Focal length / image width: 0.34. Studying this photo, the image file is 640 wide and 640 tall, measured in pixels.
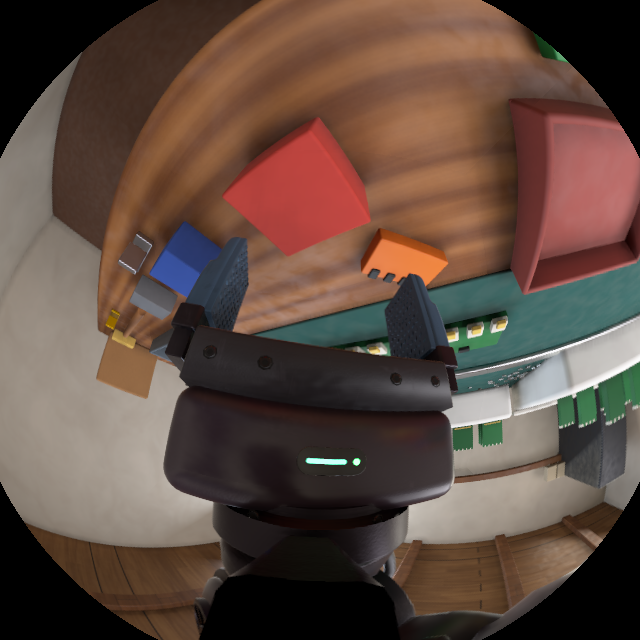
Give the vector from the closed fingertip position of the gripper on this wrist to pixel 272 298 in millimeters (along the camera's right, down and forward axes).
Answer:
(-71, -5, 175)

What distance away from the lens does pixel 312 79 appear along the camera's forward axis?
0.073 meters

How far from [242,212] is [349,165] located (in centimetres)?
7.9

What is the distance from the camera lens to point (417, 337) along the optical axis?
0.336 ft

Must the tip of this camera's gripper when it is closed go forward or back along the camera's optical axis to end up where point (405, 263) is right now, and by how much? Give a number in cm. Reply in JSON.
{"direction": "forward", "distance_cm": 6.8}

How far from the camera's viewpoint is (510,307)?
0.251 meters

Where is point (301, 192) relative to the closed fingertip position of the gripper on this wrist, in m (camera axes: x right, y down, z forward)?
(-0.014, -0.046, -0.022)

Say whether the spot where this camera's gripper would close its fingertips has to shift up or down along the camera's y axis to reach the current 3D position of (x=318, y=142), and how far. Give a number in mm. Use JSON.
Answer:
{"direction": "up", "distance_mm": 60}

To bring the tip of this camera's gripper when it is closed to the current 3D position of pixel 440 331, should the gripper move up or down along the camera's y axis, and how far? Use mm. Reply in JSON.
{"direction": "down", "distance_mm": 32}

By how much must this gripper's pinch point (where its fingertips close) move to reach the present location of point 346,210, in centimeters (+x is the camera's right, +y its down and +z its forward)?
(1.3, -3.9, -1.2)

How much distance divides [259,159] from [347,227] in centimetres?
7.1

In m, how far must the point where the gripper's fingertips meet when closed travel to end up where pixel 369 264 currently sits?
0.092

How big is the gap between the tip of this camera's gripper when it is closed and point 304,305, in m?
0.189

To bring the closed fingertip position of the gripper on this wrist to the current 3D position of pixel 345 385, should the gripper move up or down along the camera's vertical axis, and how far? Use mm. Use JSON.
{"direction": "down", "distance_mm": 46}

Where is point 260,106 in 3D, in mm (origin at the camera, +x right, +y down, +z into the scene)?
(-40, -143, 90)

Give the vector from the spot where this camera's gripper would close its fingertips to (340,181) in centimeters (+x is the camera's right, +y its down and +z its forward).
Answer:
(0.8, -4.8, -2.9)

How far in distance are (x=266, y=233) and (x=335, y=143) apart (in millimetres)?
78

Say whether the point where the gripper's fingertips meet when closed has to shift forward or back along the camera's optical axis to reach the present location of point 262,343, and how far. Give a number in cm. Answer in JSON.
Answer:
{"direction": "back", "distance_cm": 6.3}

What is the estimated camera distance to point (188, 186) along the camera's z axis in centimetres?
14.3

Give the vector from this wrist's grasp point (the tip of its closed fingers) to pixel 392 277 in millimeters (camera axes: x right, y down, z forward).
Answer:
(72, -18, 84)
